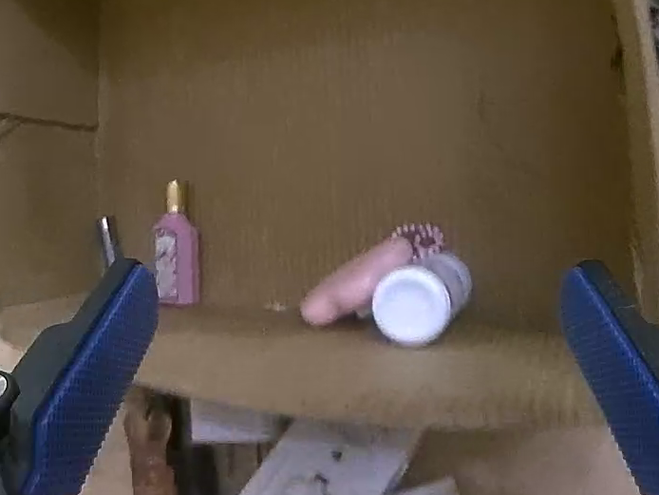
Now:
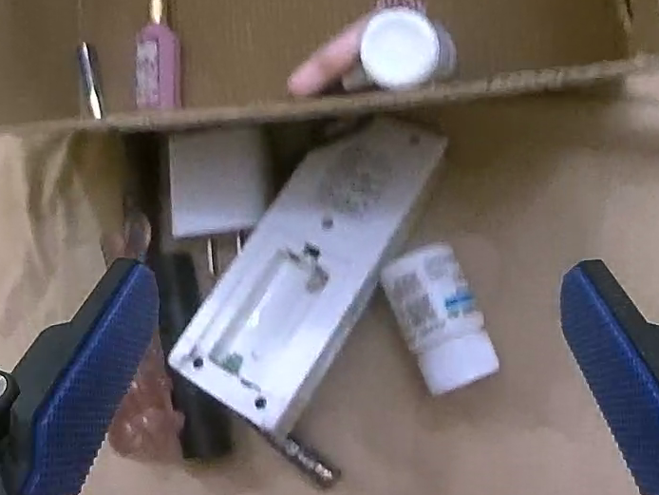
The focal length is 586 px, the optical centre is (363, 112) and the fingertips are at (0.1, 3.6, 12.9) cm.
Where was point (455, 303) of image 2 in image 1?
out of view
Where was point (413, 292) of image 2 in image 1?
out of view
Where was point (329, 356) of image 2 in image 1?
out of view
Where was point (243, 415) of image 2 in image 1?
out of view
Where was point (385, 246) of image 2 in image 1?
[390, 478]
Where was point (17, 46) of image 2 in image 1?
[36, 223]
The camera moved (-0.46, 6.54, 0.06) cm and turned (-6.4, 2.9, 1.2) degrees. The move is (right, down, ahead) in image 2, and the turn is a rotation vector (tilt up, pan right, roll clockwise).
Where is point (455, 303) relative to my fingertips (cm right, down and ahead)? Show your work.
Same point in image 1: out of view, so can't triangulate
Depth ≈ 17.8 cm
Right of the camera ≈ 2.9 cm
Down from the camera ≈ 6.1 cm
Offset = (right, down, depth) − fingertips = (2.9, 6.1, 17.8) − (0.1, 3.6, 12.9) = (2.8, 2.5, 4.9) cm
Between the fingers? no
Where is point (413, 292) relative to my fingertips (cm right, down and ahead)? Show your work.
Same point in image 1: out of view, so can't triangulate
Depth ≈ 18.2 cm
Right of the camera ≈ 1.6 cm
Down from the camera ≈ 5.8 cm
Offset = (right, down, depth) − fingertips = (1.6, 5.8, 18.2) − (0.1, 3.6, 12.9) = (1.5, 2.2, 5.3) cm
Between the fingers? no
